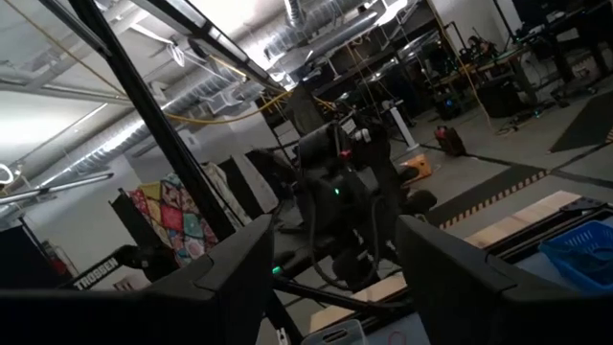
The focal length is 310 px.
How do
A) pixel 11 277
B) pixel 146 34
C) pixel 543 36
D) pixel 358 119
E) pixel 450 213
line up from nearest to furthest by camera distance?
pixel 358 119
pixel 11 277
pixel 450 213
pixel 146 34
pixel 543 36

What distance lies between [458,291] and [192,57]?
4.425 m

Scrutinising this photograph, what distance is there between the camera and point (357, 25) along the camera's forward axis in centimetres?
506.4

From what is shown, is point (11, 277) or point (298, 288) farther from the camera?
point (11, 277)

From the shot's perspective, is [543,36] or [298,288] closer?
[298,288]

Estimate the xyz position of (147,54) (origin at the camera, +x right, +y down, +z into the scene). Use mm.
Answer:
(-1875, -1396, 3598)

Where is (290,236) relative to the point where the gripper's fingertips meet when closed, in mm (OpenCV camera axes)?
(-97, 279, 1383)

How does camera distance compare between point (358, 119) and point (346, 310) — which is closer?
point (358, 119)

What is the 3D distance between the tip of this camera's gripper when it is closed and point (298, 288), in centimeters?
63.3

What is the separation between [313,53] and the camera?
5.146 meters

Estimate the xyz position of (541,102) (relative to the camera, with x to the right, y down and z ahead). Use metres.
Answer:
(2.953, -0.912, 3.909)

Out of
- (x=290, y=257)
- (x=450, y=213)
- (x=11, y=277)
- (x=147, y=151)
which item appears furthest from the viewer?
(x=147, y=151)

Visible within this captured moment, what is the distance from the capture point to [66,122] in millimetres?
3932

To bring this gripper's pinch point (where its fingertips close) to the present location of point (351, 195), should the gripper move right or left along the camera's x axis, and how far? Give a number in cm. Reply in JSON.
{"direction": "right", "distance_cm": 5.0}

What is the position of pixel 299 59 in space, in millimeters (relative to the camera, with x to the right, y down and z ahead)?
(-158, -1893, 5161)

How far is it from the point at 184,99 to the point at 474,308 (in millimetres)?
5047

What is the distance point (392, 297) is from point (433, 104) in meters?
5.087

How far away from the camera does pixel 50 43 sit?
2.617 metres

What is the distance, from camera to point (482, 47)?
189.71 inches

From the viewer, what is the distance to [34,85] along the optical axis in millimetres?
2592

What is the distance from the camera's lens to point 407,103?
5.334 metres

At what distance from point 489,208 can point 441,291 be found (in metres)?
2.882

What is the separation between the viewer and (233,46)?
2830mm

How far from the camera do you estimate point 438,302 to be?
0.261 feet

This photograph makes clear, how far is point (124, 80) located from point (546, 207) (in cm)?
101.5

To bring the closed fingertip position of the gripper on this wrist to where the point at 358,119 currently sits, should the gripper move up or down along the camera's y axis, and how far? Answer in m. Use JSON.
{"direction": "up", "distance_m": 0.137}

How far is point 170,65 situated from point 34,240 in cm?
272.5
